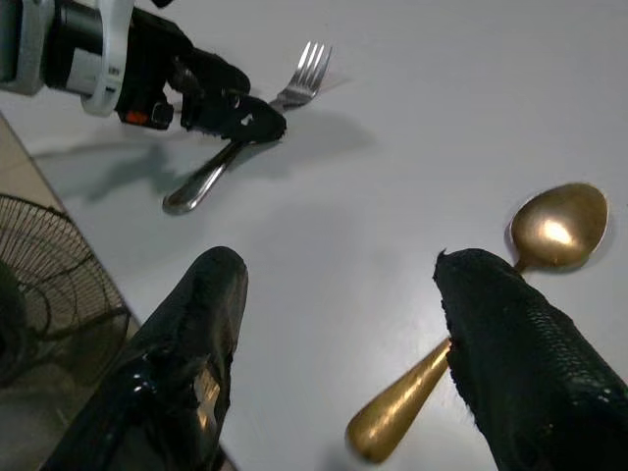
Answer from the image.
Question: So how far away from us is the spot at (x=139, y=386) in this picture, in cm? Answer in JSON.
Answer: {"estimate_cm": 5.7}

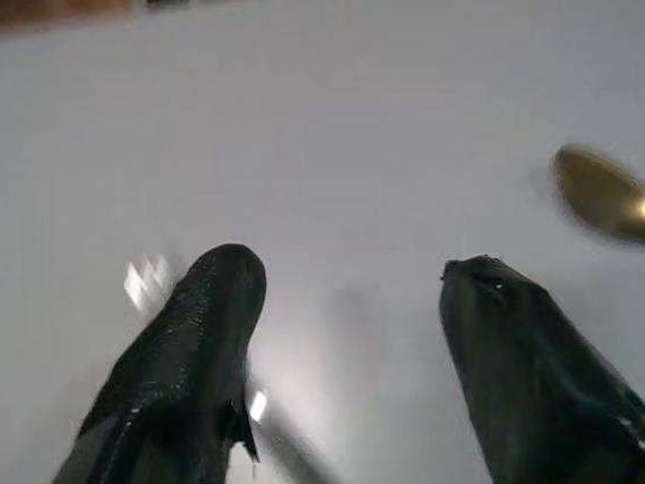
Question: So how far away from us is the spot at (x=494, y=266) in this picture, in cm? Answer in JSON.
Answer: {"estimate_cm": 9.2}

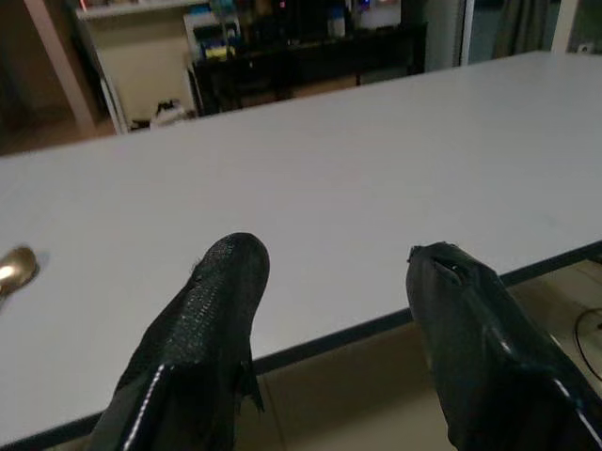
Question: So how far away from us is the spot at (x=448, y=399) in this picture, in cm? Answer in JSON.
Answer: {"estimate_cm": 7.5}

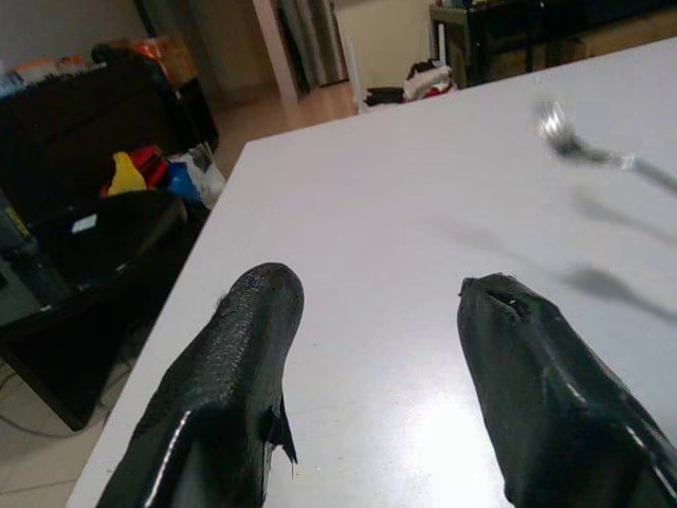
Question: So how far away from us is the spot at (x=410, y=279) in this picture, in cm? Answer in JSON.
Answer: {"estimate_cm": 32.9}

